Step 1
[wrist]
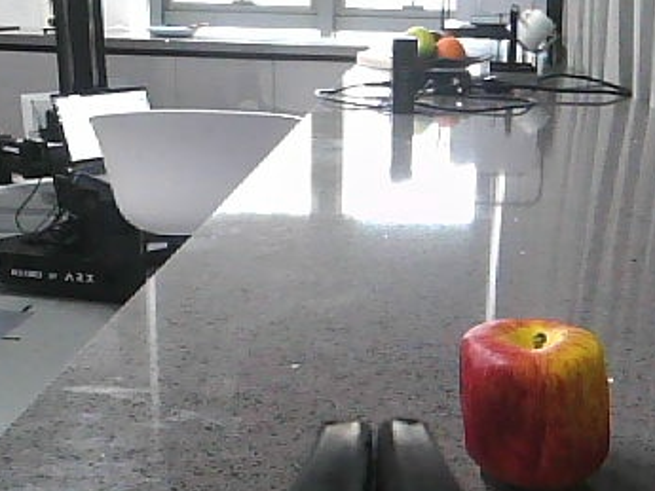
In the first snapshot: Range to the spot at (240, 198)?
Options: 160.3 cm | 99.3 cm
99.3 cm

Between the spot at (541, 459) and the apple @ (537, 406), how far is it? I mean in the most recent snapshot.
2.4 cm

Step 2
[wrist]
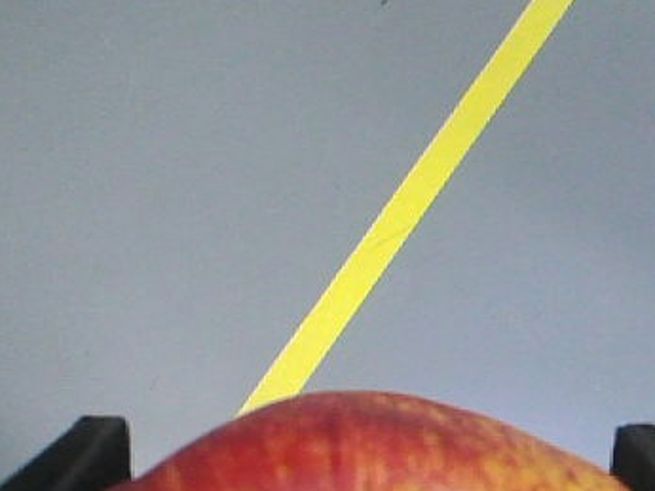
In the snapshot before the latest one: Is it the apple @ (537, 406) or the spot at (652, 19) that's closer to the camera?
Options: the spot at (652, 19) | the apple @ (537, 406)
the apple @ (537, 406)

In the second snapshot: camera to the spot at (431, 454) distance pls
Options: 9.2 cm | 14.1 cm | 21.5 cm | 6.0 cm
9.2 cm

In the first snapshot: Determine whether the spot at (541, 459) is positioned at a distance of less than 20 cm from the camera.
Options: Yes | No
No

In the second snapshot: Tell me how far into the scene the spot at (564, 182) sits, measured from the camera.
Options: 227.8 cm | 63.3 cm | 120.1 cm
120.1 cm

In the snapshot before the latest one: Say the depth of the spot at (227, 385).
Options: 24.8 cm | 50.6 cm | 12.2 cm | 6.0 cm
50.6 cm

